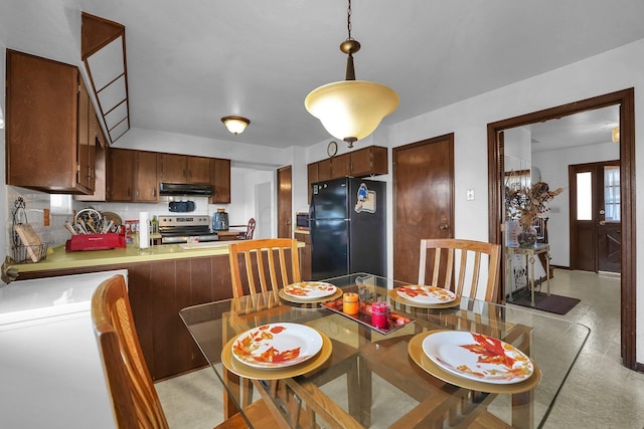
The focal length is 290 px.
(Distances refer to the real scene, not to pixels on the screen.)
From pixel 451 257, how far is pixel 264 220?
19.3 ft

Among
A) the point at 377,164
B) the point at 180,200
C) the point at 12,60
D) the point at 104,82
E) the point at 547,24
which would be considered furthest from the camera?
the point at 180,200

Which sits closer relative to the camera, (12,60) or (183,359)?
(12,60)

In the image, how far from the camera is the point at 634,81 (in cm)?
201

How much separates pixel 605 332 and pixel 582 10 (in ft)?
8.77

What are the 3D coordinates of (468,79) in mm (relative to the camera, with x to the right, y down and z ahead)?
(1315, -1211, 2568)

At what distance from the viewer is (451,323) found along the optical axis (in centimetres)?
117

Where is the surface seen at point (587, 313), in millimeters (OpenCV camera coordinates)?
(2853, 1072, 3078)

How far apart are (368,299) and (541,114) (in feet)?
7.61

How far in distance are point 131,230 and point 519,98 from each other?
16.4 ft

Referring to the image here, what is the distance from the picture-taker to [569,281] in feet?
14.5

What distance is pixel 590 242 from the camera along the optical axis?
16.2ft

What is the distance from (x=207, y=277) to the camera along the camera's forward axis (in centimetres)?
203

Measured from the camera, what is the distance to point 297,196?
5051mm

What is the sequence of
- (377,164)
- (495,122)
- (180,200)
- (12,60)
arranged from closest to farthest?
1. (12,60)
2. (495,122)
3. (377,164)
4. (180,200)

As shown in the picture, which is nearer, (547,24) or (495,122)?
(547,24)

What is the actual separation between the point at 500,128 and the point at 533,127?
1805mm

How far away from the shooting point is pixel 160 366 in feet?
6.26

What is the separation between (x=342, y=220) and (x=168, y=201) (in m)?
2.86

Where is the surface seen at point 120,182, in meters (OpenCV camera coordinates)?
(-2.75, -0.44, 3.90)

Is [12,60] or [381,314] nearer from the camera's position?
[381,314]

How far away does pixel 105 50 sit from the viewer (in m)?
1.95

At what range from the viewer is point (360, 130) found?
1.24 metres
